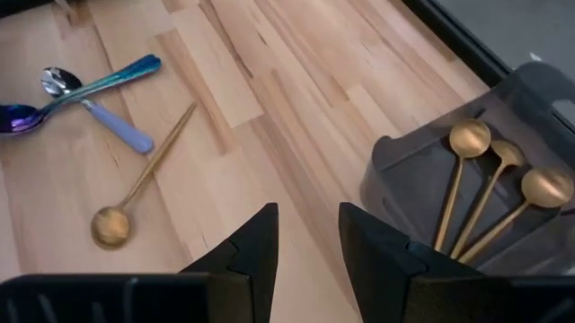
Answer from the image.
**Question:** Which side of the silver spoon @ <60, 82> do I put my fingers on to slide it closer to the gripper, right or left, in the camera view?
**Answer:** left

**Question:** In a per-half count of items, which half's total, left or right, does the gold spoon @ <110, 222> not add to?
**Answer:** right

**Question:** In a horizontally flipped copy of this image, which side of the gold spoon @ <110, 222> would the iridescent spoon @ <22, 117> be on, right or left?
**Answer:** right

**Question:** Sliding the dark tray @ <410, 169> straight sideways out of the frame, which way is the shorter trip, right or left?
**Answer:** right

